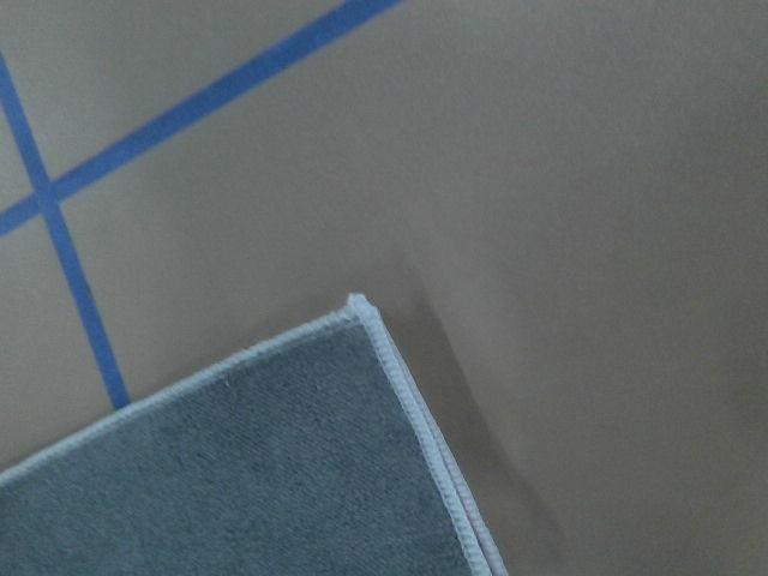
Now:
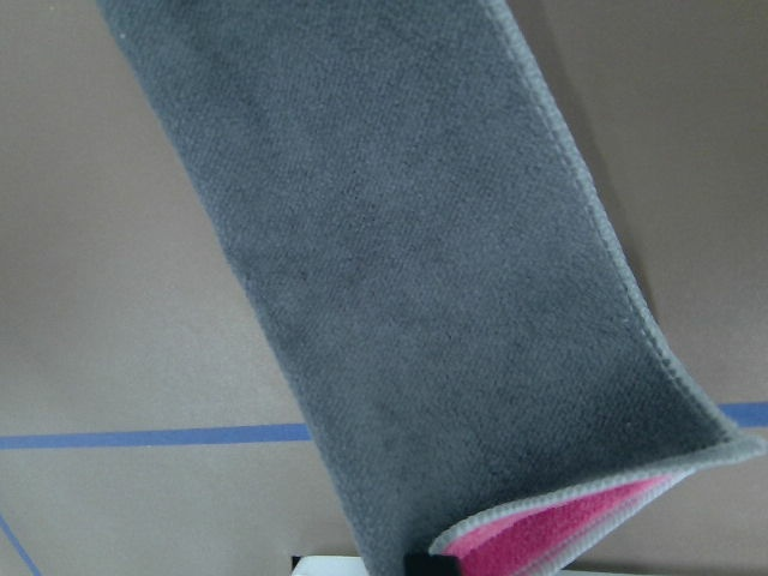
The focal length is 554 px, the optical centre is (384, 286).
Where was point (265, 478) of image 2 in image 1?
out of view
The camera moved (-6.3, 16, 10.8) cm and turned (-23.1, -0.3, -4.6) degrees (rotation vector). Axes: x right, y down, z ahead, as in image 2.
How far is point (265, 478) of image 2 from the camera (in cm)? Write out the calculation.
In image 1: out of view, so can't triangulate
Estimated depth ≈ 28.8 cm
